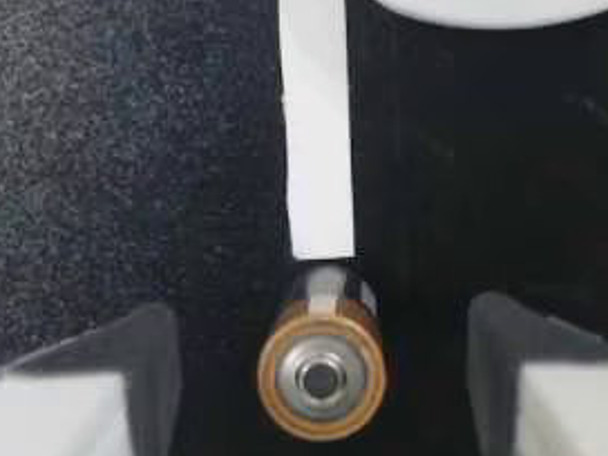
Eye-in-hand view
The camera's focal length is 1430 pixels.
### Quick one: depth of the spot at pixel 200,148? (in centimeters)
about 20.1 cm

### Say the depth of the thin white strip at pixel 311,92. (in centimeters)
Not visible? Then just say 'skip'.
about 20.0 cm

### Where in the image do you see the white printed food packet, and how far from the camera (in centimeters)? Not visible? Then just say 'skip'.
skip

